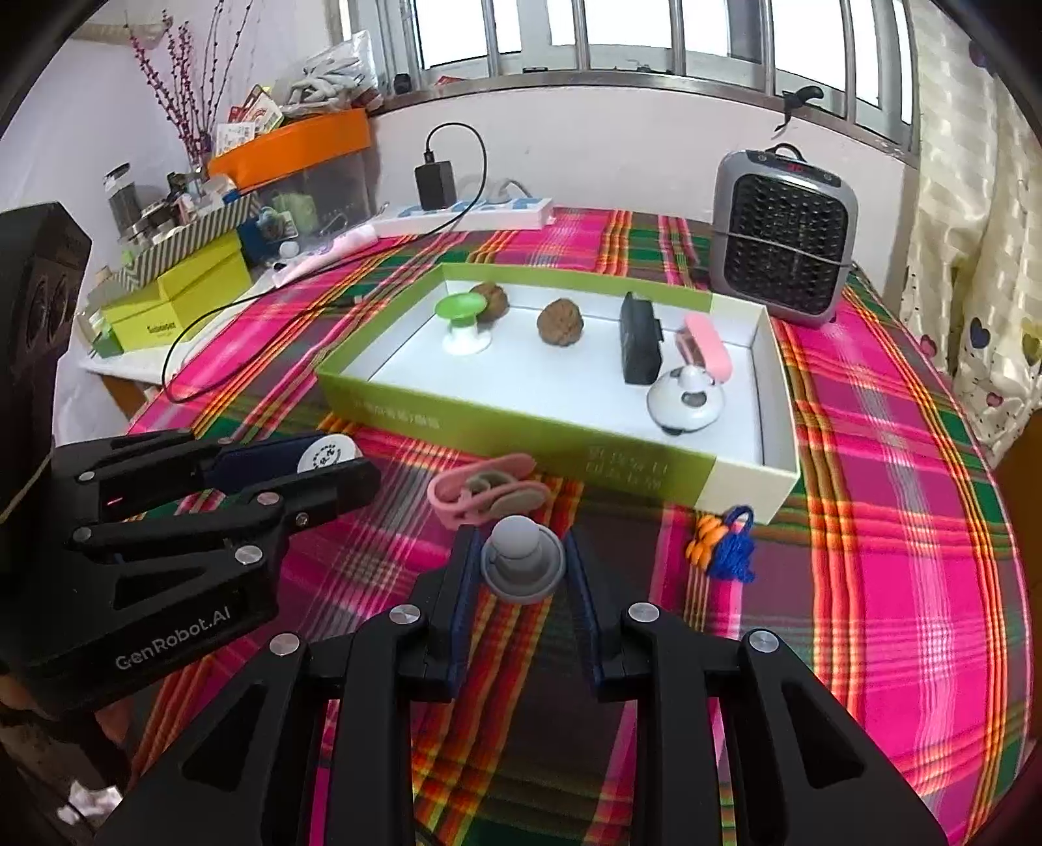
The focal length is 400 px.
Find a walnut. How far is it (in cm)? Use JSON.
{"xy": [559, 321], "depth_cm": 23.7}
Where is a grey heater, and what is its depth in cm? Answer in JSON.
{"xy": [783, 215], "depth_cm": 20.8}
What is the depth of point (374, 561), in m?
0.159
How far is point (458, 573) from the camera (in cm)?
9.3
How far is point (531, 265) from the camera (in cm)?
35.2
